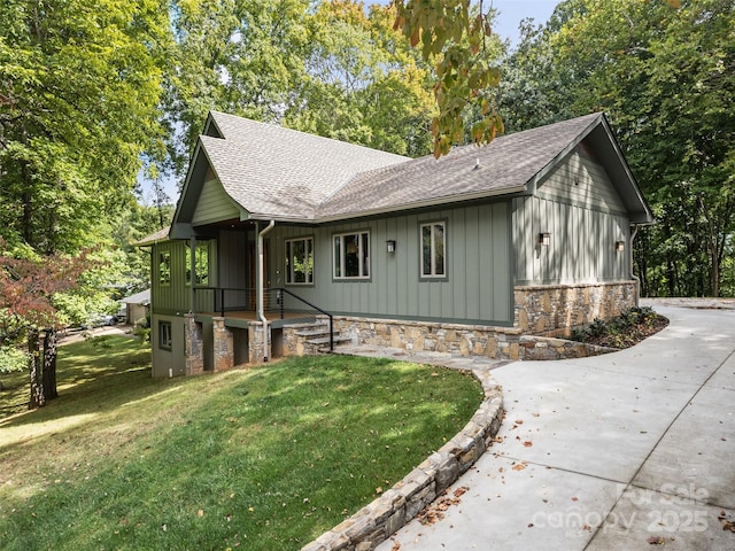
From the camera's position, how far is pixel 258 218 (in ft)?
32.8

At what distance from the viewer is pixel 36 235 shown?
12.2 metres

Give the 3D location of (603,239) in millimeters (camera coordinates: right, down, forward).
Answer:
(5938, -910, 11305)

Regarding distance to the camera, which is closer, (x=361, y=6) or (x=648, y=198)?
(x=648, y=198)

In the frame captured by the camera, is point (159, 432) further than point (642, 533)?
Yes

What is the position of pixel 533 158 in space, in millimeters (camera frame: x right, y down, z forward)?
(3188, -2240, 8633)

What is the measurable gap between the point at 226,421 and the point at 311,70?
25308mm

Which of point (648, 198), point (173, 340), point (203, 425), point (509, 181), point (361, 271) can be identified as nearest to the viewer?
point (203, 425)

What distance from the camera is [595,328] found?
371 inches

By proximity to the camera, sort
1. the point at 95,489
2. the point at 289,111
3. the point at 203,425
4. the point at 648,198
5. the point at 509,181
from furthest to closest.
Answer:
the point at 289,111 > the point at 648,198 > the point at 509,181 > the point at 203,425 > the point at 95,489

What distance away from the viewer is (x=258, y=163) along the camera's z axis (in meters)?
12.5

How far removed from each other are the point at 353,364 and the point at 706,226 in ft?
64.9

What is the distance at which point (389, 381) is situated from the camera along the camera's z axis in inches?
275

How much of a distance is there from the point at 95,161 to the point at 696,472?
1312 centimetres

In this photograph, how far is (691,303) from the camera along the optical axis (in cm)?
1534

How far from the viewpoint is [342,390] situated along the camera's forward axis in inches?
268

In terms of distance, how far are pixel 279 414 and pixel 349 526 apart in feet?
10.3

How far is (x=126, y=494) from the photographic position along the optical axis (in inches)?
198

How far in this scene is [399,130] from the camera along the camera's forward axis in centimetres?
2738

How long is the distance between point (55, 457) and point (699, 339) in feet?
39.0

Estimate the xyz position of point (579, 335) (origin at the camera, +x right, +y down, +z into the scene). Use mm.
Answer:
(4248, 1209, 9008)

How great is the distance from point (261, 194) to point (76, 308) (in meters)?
5.17

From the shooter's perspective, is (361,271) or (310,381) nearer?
(310,381)
